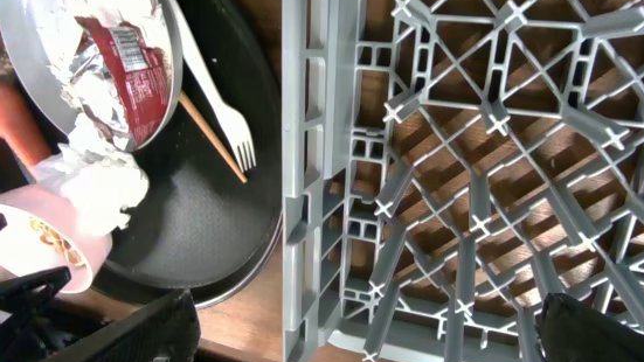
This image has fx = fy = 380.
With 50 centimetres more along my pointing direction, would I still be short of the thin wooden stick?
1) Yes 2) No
2
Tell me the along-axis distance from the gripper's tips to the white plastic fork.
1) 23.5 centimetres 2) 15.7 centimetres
1
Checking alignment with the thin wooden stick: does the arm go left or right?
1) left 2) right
1
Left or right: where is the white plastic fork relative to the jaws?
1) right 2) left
2
